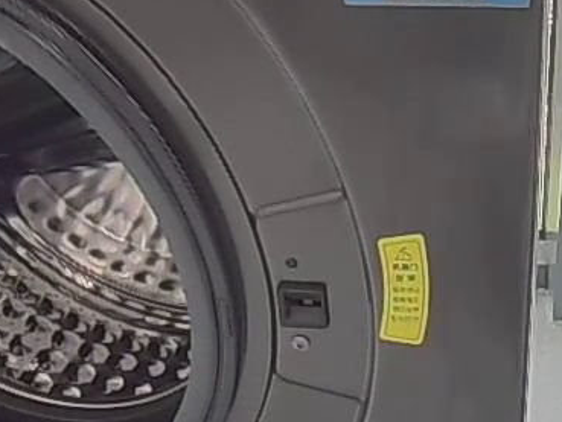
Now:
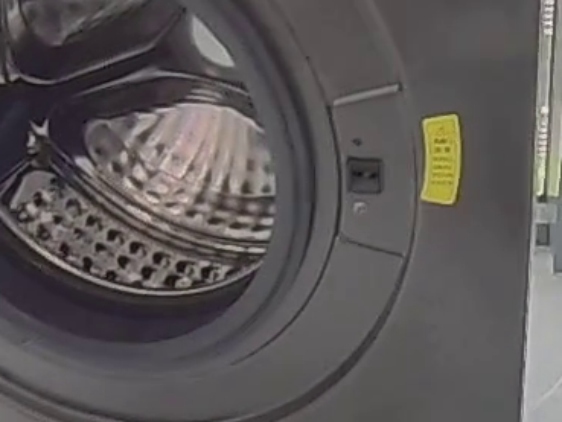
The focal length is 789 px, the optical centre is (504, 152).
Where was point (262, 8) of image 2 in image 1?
[158, 88]
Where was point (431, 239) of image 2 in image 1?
[394, 379]
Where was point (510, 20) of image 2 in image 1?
[496, 106]
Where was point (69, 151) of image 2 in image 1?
out of view
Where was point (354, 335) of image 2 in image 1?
out of view
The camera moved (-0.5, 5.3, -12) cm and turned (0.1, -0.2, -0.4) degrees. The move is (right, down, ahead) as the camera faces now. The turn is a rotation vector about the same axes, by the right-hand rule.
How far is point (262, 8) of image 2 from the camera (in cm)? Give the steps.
Match in image 1: (158, 88)
Lens distortion: too large to triangulate
Depth: about 42.5 cm
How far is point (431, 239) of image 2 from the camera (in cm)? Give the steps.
Match in image 1: (394, 379)
Lens distortion: too large to triangulate
Depth: about 47.1 cm
